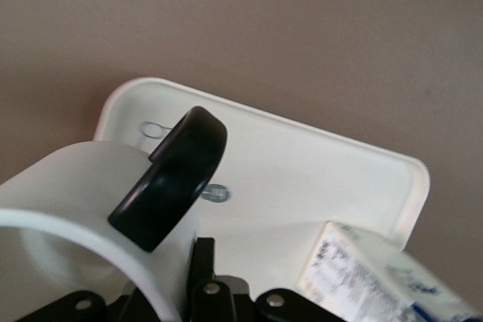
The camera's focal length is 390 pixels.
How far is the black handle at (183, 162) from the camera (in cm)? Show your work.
Physical size ≈ 4.1 cm
Endpoints: (127, 236), (217, 119)
Apparent size = √((217 - 127)² + (236 - 119)²) = 148 px
Depth = focal length × physical size / apparent size = 390 × 4.1 / 148 = 10.8 cm
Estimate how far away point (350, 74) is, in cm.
33.4
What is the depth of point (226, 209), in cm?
33.3
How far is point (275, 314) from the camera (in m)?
0.103
